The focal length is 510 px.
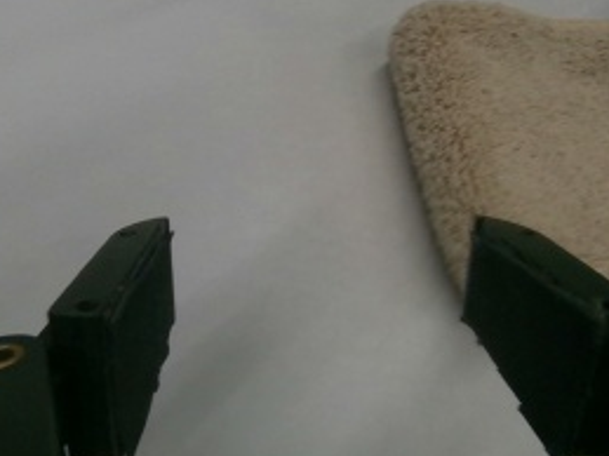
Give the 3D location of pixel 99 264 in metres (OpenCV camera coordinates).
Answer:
(-0.033, 0.006, 0.079)

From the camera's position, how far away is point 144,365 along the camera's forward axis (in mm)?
80

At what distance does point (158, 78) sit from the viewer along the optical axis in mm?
190

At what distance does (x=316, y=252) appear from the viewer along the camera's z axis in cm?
16.3

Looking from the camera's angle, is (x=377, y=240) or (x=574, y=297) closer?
(x=574, y=297)

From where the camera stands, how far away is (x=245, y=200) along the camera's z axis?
0.168 metres

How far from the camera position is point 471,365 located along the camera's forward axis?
0.154m

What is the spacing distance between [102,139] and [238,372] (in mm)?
92

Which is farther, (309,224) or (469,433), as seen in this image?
(309,224)

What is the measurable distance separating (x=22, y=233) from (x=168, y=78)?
82 mm

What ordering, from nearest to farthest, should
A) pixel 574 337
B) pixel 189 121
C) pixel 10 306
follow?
pixel 574 337
pixel 10 306
pixel 189 121

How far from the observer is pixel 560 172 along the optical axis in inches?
6.87

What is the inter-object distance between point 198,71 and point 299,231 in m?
0.080

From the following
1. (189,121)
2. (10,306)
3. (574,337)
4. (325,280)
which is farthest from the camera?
(189,121)

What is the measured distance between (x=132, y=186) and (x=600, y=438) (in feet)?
0.448

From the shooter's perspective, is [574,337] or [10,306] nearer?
[574,337]

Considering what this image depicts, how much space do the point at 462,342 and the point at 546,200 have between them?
52 mm

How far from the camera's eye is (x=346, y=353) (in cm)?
14.7

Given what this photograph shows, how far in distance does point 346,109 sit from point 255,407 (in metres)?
0.122

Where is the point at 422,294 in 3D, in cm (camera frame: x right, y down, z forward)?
(3.6, 2.1, 16.4)

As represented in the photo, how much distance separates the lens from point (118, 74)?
186mm

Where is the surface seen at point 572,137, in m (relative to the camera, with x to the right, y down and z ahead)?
(0.094, -0.032, 0.187)

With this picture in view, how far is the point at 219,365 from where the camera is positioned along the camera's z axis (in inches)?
5.37
